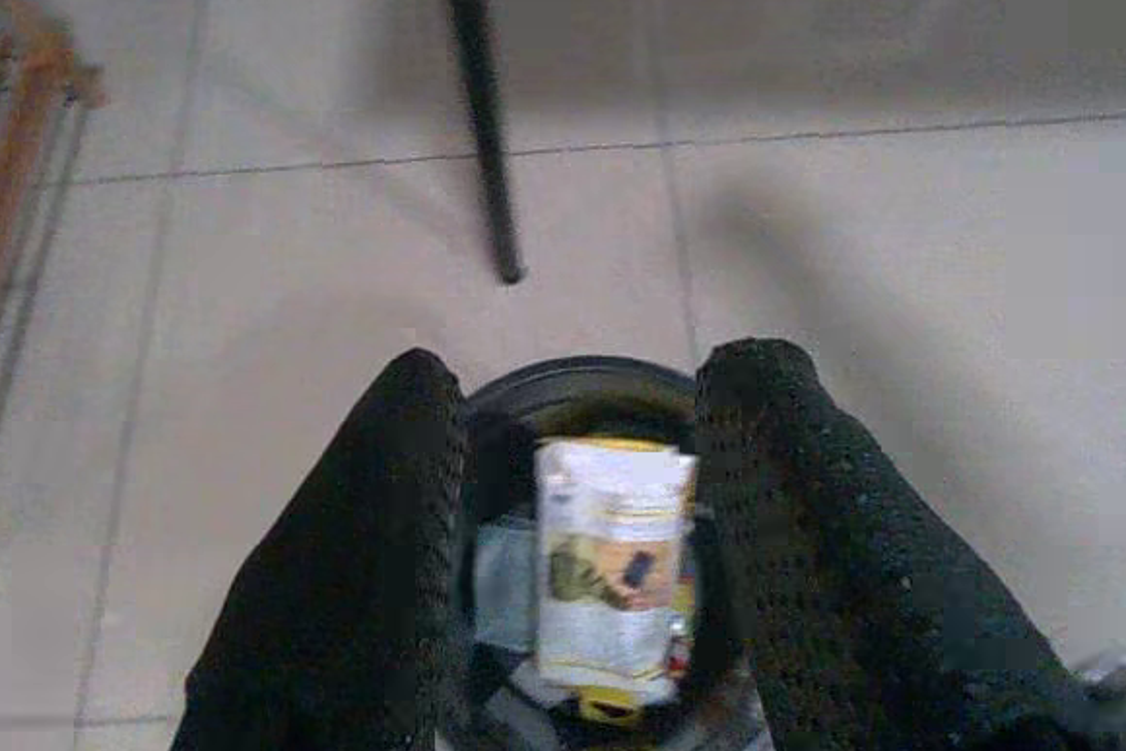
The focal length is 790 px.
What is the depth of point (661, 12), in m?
0.924
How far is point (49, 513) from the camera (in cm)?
76.5
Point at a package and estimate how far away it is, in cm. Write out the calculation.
Pixel: (610, 501)
Opposite edges: (595, 685), (616, 448)
Apparent span = √((616 - 595)² + (685 - 448)²) = 238 px
Physical span ≈ 16.8 cm
Depth = focal length · physical span / apparent span = 790 · 16.8 / 238 = 55.8 cm
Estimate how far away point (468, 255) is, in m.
0.836
